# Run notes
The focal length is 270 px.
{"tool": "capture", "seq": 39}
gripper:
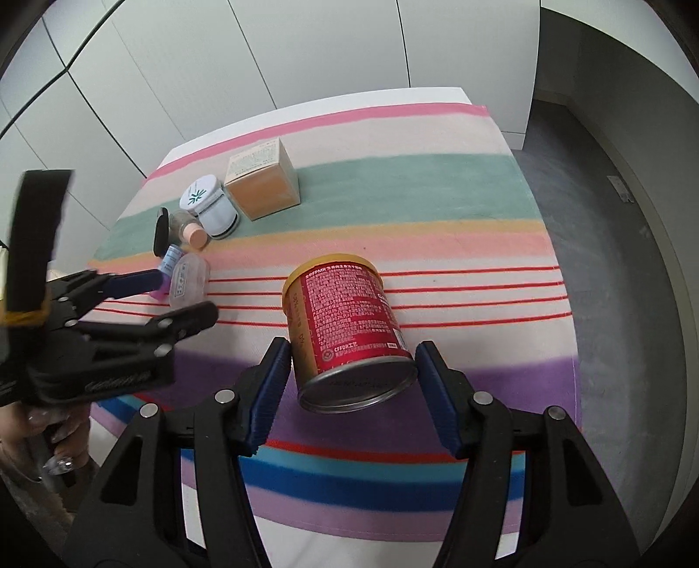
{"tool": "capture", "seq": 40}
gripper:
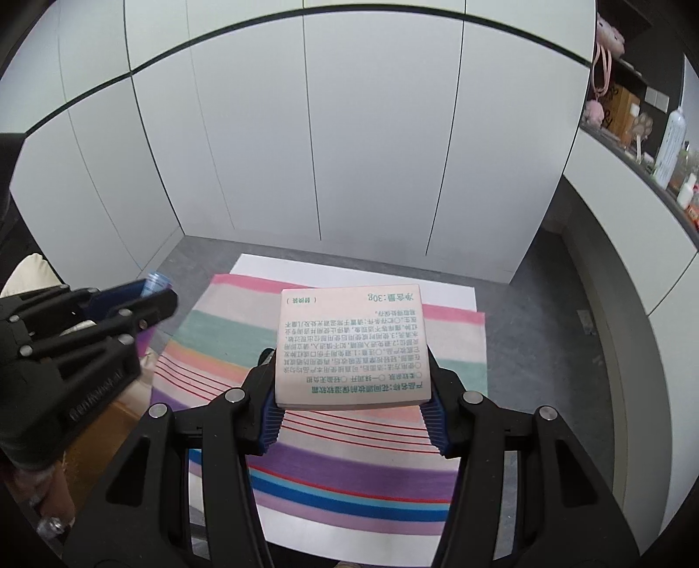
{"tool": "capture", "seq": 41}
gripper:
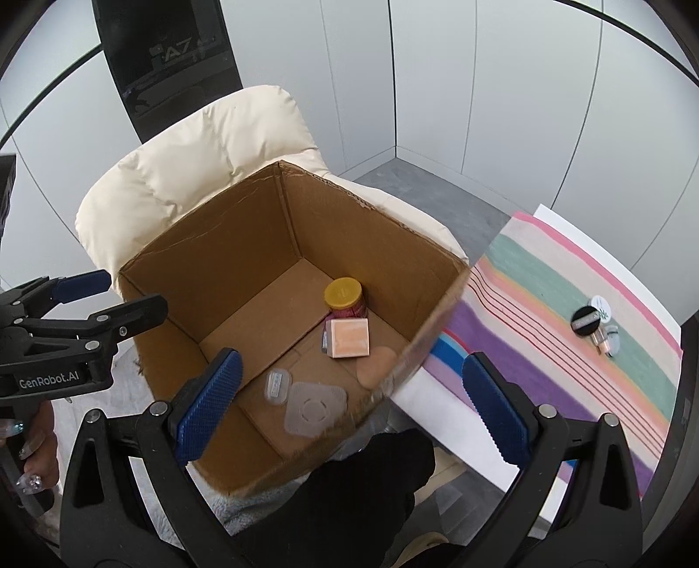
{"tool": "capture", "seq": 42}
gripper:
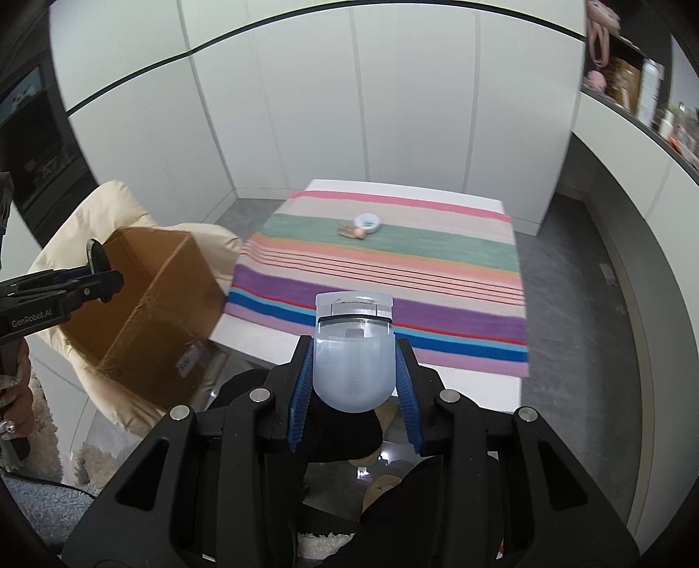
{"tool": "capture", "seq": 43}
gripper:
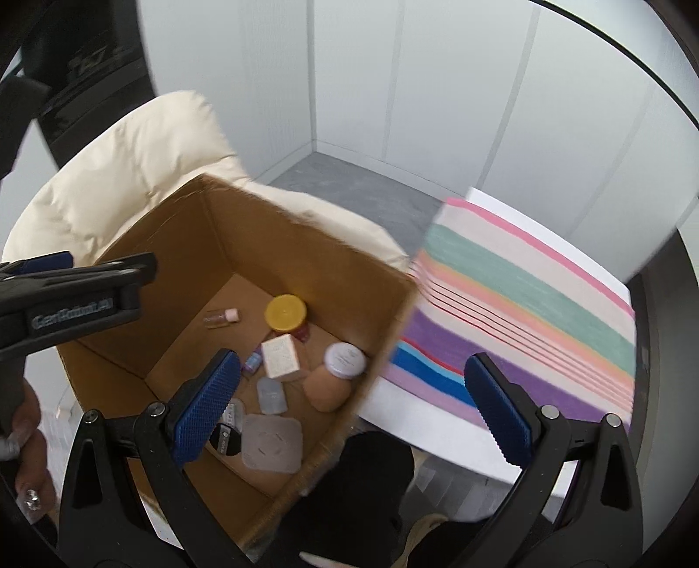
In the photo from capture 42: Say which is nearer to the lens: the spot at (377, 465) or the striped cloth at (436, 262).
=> the striped cloth at (436, 262)
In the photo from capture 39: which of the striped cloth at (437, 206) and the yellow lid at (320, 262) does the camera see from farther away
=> the striped cloth
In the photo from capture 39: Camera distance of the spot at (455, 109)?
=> 26.7 centimetres
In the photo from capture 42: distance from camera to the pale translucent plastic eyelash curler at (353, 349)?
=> 11.2 centimetres
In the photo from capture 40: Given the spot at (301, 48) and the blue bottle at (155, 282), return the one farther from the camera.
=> the spot at (301, 48)
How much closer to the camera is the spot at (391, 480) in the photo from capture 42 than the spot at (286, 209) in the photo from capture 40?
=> 53.1 centimetres
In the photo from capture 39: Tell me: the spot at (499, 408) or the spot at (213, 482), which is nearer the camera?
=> the spot at (213, 482)
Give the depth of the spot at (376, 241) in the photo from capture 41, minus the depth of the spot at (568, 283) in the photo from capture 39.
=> -25.9 centimetres
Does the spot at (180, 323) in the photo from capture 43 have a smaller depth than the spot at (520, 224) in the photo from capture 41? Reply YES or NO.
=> YES
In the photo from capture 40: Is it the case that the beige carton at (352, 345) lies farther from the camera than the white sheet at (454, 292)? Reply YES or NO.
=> NO
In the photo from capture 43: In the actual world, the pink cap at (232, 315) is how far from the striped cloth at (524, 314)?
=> 48.1 centimetres
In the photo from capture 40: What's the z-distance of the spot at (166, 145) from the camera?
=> 95.6 centimetres
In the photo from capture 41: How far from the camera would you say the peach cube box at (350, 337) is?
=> 35.4 centimetres
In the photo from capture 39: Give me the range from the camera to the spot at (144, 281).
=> 17.9 centimetres
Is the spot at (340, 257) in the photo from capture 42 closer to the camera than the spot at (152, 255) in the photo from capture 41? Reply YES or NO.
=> NO
